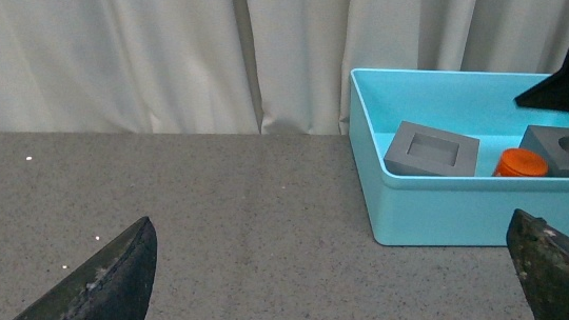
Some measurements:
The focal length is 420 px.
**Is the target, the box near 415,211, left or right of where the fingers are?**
right

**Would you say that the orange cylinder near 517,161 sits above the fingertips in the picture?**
yes

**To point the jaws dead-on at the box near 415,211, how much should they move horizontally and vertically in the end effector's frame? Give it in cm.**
right: 11.5 cm and down: 19.0 cm

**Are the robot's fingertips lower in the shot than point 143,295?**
no

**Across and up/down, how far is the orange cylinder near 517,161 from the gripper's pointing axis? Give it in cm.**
right: 23.8 cm and down: 16.9 cm

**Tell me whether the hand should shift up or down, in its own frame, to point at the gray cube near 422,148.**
down

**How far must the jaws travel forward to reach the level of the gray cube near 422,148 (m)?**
0.329 m

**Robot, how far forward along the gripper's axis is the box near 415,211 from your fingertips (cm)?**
24.5 cm

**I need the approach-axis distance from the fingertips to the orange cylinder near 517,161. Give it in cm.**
30.3 cm

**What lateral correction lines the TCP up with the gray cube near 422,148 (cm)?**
right: 14.1 cm

